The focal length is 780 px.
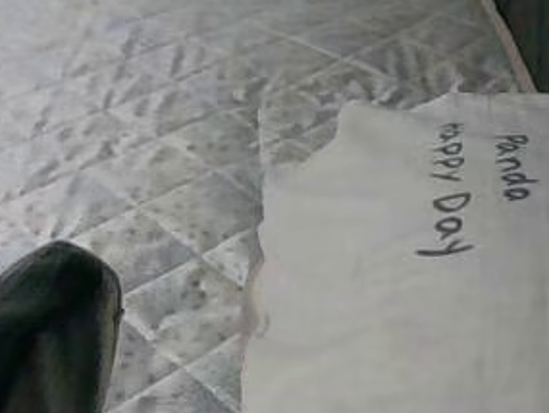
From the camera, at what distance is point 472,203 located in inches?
18.00

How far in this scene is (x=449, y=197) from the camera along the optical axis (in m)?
0.470

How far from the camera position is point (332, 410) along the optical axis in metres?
0.386

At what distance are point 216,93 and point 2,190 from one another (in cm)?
27.0

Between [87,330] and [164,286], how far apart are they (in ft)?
1.912

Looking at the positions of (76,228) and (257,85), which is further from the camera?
(257,85)

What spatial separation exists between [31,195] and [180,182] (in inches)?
5.65

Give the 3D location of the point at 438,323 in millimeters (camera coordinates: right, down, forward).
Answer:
(83, 59, 393)

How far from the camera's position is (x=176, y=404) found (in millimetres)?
563

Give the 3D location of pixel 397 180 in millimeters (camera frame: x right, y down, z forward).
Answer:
(80, -16, 509)

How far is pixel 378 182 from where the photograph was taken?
1.716 ft

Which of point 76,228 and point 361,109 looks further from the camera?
point 76,228

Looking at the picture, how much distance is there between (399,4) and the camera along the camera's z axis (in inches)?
43.51

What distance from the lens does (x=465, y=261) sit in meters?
0.419

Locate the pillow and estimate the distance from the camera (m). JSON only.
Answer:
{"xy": [463, 381], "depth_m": 0.359}

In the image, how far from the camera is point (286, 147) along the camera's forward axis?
830mm

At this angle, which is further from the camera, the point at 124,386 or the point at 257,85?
the point at 257,85

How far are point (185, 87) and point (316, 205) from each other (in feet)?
1.413
